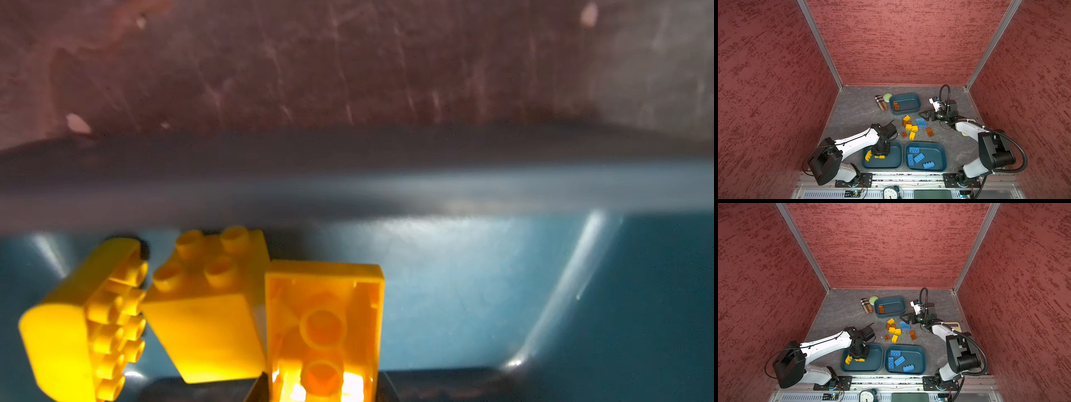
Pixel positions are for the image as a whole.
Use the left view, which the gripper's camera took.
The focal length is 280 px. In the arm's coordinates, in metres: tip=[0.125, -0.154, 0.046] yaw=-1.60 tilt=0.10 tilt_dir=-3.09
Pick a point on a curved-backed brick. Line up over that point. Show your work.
Curved-backed brick: at (60, 348)
Going straight down, the gripper lands at: (320, 390)
Error right in the picture ≈ -0.084 m
Error up in the picture ≈ 0.014 m
Picture right, in the arm's axes = (cos(yaw), sin(yaw)) = (cos(-1.60), sin(-1.60)) = (-0.029, -1.000)
Picture up, in the arm's axes = (-sin(yaw), cos(yaw)) = (1.000, -0.029)
Move = error right * picture right + error up * picture up = -0.084 * (-0.029, -1.000) + 0.014 * (1.000, -0.029) = (0.016, 0.084) m
Target = tip + move = (0.125, -0.154) + (0.016, 0.084) = (0.141, -0.070) m
Distance to move = sqrt(0.016^2 + 0.084^2) = 0.086 m
Lined up before moving (within 0.02 m)? 0.086 >= 0.02, so no
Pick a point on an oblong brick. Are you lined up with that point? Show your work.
Oblong brick: at (321, 326)
Going straight down, the gripper lands at: (320, 390)
Error right in the picture ≈ 0.000 m
Error up in the picture ≈ 0.030 m
Picture right, in the arm's axes = (cos(yaw), sin(yaw)) = (cos(-1.60), sin(-1.60)) = (-0.029, -1.000)
Picture up, in the arm's axes = (-sin(yaw), cos(yaw)) = (1.000, -0.029)
Move = error right * picture right + error up * picture up = 0.000 * (-0.029, -1.000) + 0.030 * (1.000, -0.029) = (0.030, -0.001) m
Target = tip + move = (0.125, -0.154) + (0.030, -0.001) = (0.155, -0.155) m
Distance to move = sqrt(0.030^2 + (-0.001)^2) = 0.030 m
Lined up (within 0.02 m)? 0.030 >= 0.02, so no
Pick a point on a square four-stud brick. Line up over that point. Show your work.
Square four-stud brick: at (207, 326)
Going straight down, the gripper lands at: (320, 390)
Error right in the picture ≈ -0.035 m
Error up in the picture ≈ 0.024 m
Picture right, in the arm's axes = (cos(yaw), sin(yaw)) = (cos(-1.60), sin(-1.60)) = (-0.029, -1.000)
Picture up, in the arm's axes = (-sin(yaw), cos(yaw)) = (1.000, -0.029)
Move = error right * picture right + error up * picture up = -0.035 * (-0.029, -1.000) + 0.024 * (1.000, -0.029) = (0.025, 0.034) m
Target = tip + move = (0.125, -0.154) + (0.025, 0.034) = (0.150, -0.120) m
Distance to move = sqrt(0.025^2 + 0.034^2) = 0.042 m
Lined up before moving (within 0.02 m)? 0.042 >= 0.02, so no
